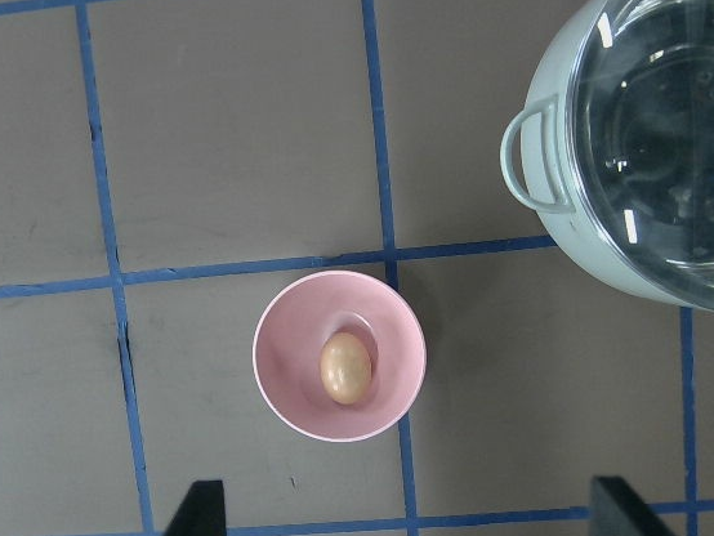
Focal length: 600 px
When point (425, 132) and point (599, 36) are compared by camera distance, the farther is point (425, 132).
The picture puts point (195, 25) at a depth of 49.9cm.
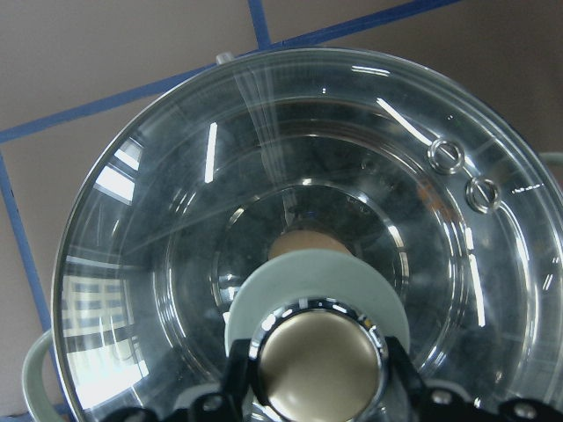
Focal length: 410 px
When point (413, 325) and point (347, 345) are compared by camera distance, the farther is point (413, 325).
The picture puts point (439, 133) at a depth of 19.9cm.
